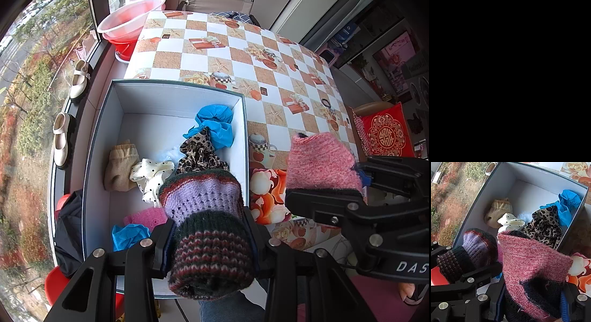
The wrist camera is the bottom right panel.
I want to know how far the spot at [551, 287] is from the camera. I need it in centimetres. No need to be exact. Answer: 8 cm
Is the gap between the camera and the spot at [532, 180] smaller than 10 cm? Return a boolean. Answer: false
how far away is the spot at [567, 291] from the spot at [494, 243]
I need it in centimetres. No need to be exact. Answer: 10 cm
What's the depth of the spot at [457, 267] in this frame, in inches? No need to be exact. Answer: 5 in
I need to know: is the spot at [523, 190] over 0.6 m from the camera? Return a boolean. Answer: false
